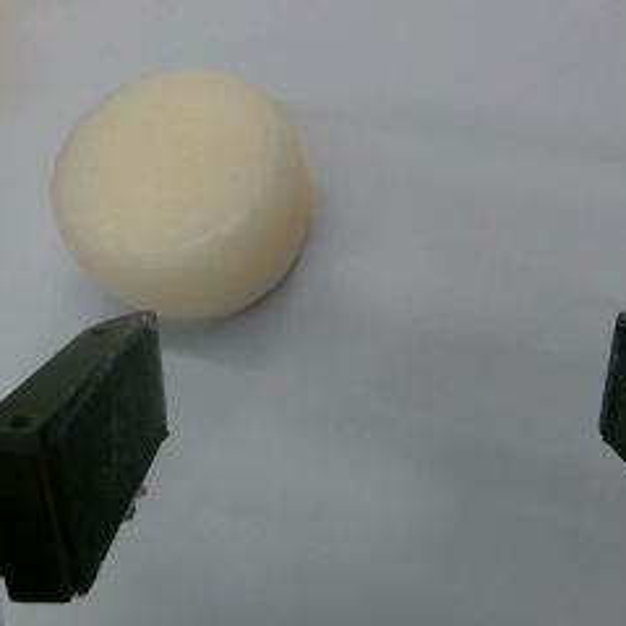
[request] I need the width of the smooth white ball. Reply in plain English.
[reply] The real width of the smooth white ball is roughly 67 mm.
